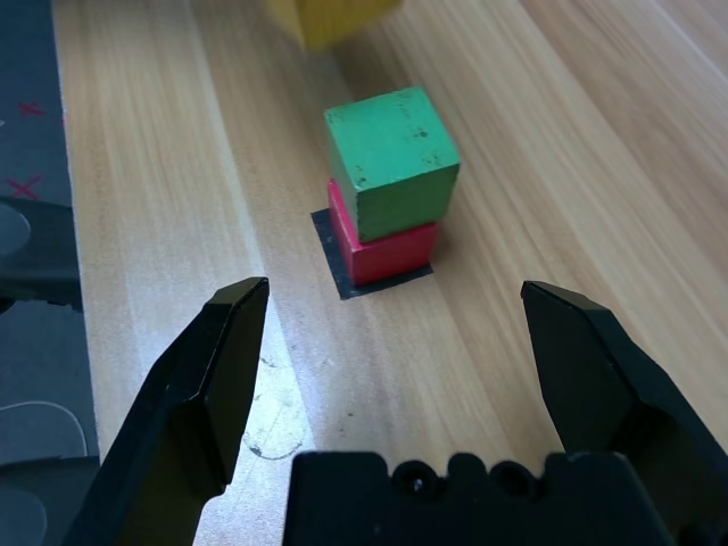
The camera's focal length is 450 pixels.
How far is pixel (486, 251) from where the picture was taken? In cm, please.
Roughly 23.2 centimetres.
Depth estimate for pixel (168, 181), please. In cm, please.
The camera is 25.2 centimetres from pixel (168, 181).
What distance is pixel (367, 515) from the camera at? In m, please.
The camera is 0.056 metres from pixel (367, 515).
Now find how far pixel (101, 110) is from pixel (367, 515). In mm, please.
Looks like 301 millimetres.
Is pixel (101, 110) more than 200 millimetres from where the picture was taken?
Yep.
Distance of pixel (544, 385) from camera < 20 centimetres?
Yep.
